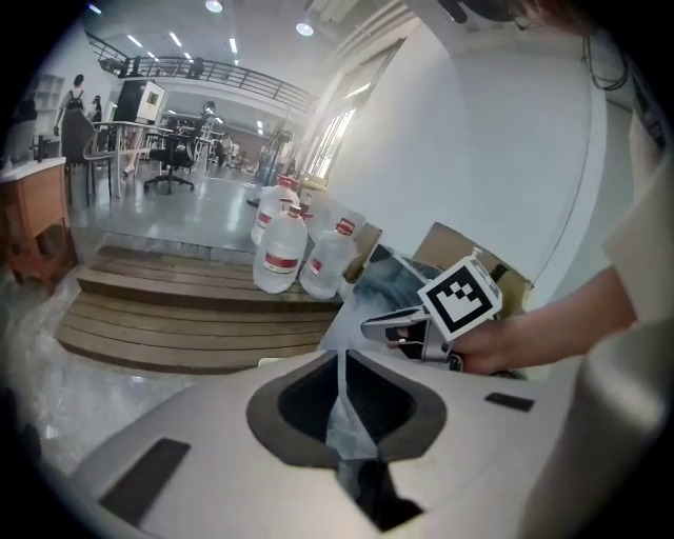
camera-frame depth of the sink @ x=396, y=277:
16.6 inches.
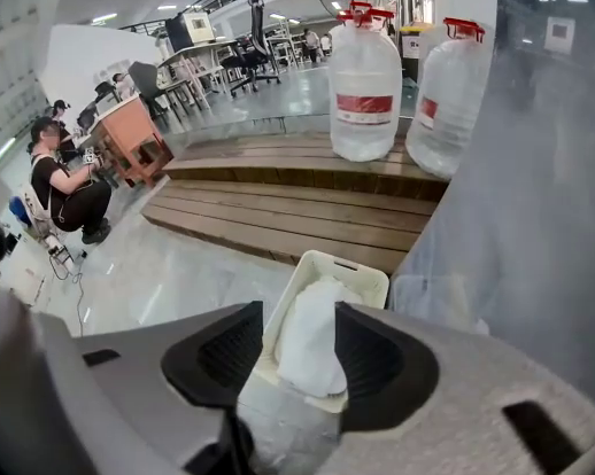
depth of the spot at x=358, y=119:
20.1 inches.
